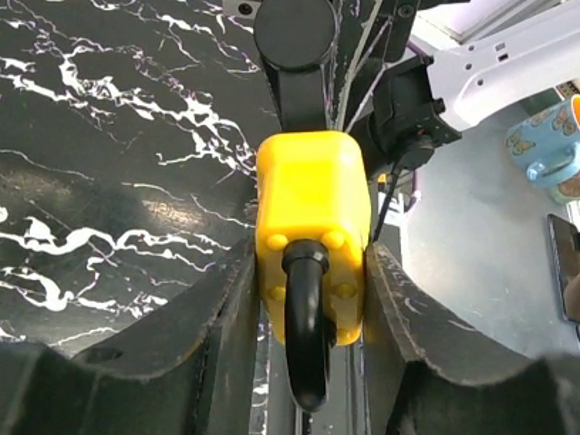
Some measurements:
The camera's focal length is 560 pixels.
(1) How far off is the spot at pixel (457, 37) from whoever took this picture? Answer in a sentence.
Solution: Looking through the camera, the spot at pixel (457, 37) is about 0.850 meters away.
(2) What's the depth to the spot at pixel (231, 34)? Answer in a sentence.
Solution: Measured from the camera, the spot at pixel (231, 34) is 0.577 meters away.
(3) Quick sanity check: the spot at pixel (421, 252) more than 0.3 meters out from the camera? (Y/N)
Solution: Y.
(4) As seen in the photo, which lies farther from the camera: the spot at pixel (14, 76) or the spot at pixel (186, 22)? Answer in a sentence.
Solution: In this photo, of the spot at pixel (14, 76) and the spot at pixel (186, 22), the more distant one is the spot at pixel (186, 22).
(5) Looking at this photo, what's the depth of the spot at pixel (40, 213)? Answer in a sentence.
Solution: The camera is separated from the spot at pixel (40, 213) by 0.410 meters.
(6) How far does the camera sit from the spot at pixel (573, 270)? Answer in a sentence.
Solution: From the viewpoint of this photo, the spot at pixel (573, 270) is 0.813 meters away.
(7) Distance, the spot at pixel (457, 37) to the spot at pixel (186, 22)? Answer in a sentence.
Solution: Going straight from the spot at pixel (457, 37) to the spot at pixel (186, 22) covers 0.484 meters.
